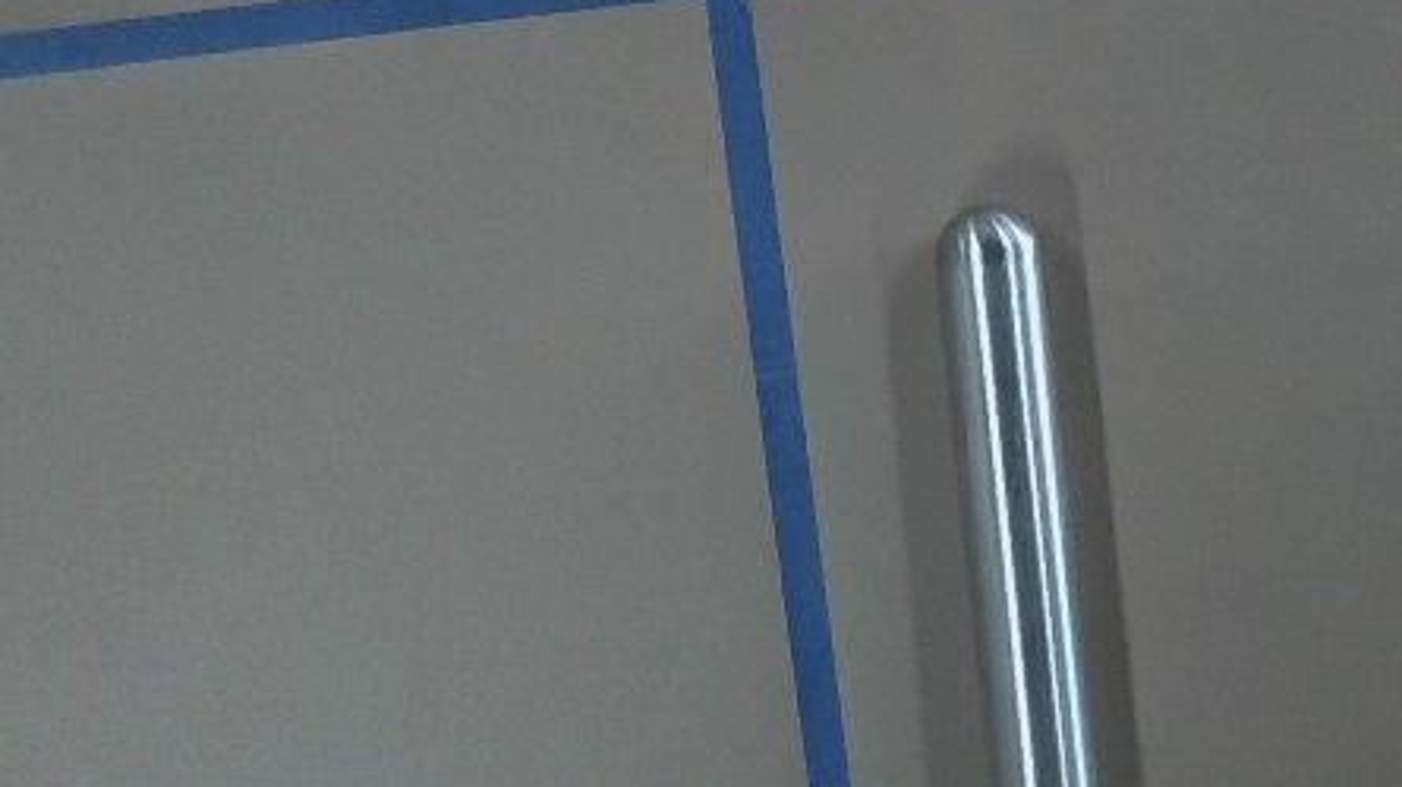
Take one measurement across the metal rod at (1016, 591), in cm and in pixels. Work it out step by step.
Real size ≈ 2.2 cm
Endpoints: (978, 596), (1072, 586)
Size in pixels = √((1072 − 978)² + (596 − 586)²) = 95 px
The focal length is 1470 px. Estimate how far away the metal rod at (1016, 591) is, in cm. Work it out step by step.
Depth = focal length × real size ÷ size in pixels = 1470 × 2.2 ÷ 95 = 34.0 cm
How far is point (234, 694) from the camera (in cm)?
33.3
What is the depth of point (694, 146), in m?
0.332
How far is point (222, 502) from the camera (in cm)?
33.0
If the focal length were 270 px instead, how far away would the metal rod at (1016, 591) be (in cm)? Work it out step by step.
Depth = focal length × real size ÷ size in pixels = 270 × 2.2 ÷ 95 = 6.3 cm
